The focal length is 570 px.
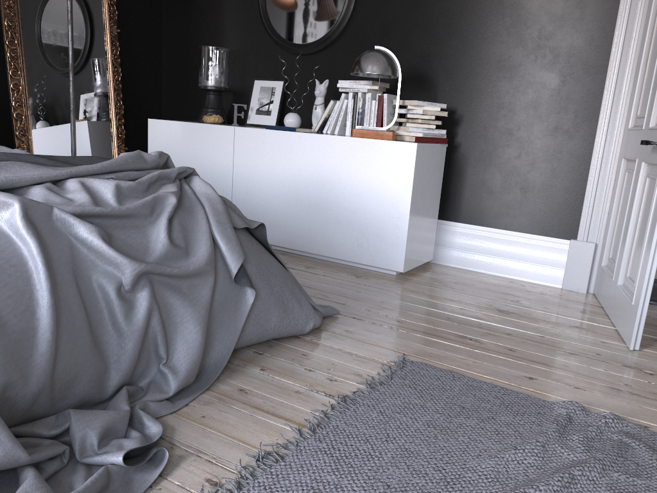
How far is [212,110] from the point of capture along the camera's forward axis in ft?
16.0

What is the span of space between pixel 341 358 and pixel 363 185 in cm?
166

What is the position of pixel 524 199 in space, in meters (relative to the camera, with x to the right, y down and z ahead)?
(1.35, -0.40, 3.91)

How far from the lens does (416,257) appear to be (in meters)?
3.90

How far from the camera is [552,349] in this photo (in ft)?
8.90

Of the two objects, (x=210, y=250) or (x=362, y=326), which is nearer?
(x=210, y=250)

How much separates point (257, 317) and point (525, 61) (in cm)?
262

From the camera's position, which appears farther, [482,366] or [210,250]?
[482,366]

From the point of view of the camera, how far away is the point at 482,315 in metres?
3.14

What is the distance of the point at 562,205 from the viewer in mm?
3794

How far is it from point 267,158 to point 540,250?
203 cm

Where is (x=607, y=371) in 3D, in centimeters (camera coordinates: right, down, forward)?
(123, 50, 250)

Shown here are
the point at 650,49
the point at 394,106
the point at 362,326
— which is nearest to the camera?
the point at 362,326

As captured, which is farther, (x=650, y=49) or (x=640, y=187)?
(x=650, y=49)

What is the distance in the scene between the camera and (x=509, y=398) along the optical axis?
2157 mm

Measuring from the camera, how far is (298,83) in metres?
4.68

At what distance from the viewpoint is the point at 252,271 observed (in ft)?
7.86

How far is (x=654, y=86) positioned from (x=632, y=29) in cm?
66

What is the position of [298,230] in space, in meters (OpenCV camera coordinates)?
(-0.22, -0.20, 4.12)

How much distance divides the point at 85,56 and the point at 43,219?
11.1 feet

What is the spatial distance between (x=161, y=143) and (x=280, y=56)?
1224mm

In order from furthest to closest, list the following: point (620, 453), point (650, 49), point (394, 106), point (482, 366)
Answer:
point (394, 106) > point (650, 49) > point (482, 366) > point (620, 453)

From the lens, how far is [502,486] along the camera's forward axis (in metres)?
1.61
